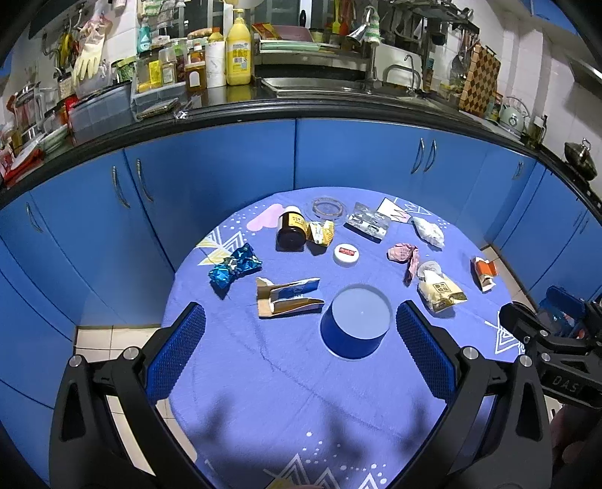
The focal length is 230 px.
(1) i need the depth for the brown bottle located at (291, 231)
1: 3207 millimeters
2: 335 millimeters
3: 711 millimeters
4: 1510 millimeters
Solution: 2
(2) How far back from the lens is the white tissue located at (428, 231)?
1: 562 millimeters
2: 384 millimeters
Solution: 2
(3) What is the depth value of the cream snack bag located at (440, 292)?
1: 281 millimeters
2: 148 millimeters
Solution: 1
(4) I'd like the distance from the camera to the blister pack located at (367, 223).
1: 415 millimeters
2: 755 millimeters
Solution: 1
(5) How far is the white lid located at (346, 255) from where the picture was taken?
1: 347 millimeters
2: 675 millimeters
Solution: 1
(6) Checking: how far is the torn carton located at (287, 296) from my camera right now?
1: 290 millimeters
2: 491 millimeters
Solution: 1
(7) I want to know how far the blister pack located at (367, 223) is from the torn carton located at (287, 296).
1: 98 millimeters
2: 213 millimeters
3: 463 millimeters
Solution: 2
